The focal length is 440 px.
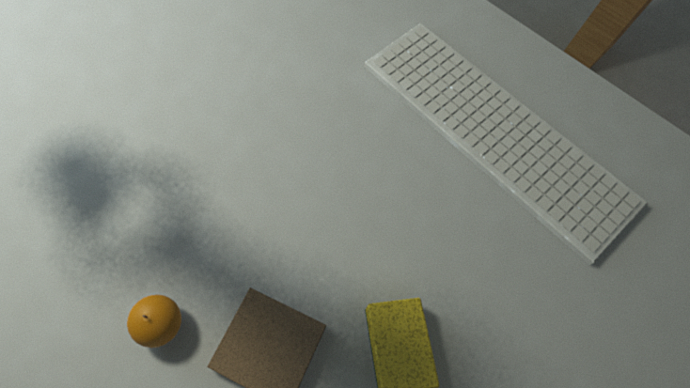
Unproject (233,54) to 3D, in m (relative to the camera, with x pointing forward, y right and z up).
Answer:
(0.713, -0.184, 0.231)

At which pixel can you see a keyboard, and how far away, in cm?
(509, 142), 65.6 cm

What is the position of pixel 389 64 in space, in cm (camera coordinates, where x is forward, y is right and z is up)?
(70.2, 7.0, 20.6)

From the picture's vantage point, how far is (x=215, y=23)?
0.737 m

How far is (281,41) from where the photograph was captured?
729 mm

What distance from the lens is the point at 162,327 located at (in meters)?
0.489

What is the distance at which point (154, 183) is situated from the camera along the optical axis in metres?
0.612

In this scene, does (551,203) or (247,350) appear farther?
(551,203)

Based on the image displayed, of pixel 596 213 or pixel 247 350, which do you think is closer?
pixel 247 350

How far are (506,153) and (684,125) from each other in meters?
1.654

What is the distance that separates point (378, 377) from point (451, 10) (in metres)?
0.614

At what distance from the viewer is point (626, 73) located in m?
1.936

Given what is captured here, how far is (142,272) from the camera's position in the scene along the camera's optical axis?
0.561 m

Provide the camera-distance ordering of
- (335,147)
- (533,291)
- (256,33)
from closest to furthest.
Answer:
1. (533,291)
2. (335,147)
3. (256,33)

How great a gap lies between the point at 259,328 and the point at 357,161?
0.887ft

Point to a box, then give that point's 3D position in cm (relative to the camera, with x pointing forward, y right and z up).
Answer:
(268, 348), at (51.6, -9.1, -18.1)

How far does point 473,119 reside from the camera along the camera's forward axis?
671mm

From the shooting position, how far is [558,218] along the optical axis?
612mm

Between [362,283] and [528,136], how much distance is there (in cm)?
32.9

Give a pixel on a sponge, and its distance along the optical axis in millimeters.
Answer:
[400, 347], 513 millimeters
